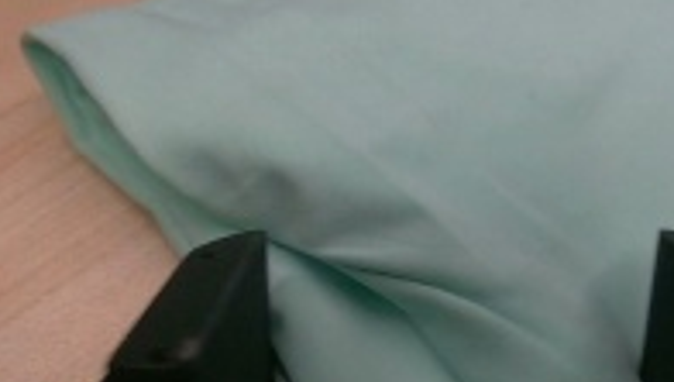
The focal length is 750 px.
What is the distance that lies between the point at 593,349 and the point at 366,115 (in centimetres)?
4.9

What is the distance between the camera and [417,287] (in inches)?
3.78

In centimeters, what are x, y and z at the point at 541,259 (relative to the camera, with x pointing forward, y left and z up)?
(9.9, -2.8, -0.9)

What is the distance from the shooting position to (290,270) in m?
0.100

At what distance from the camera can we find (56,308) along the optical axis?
0.116 metres

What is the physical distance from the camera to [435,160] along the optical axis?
0.358 feet

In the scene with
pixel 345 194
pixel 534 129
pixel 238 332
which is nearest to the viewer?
pixel 238 332

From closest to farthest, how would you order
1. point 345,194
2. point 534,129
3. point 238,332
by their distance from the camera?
1. point 238,332
2. point 345,194
3. point 534,129

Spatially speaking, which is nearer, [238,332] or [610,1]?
[238,332]

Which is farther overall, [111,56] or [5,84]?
[5,84]

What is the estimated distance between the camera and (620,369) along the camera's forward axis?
90 millimetres

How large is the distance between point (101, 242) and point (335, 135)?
4.2 centimetres

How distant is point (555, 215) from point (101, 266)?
2.75 inches

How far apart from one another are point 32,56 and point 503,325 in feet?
0.288

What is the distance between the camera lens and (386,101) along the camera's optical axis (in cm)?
12.3

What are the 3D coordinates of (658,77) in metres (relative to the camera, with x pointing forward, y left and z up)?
(0.134, -0.059, 0.021)

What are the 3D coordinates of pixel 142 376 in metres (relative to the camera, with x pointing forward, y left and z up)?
(0.066, 0.017, -0.016)

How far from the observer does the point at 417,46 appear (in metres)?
0.139

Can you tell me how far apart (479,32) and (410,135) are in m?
0.039

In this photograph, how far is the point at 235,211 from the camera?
10.3cm

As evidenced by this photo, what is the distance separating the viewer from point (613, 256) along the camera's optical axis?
3.91 inches
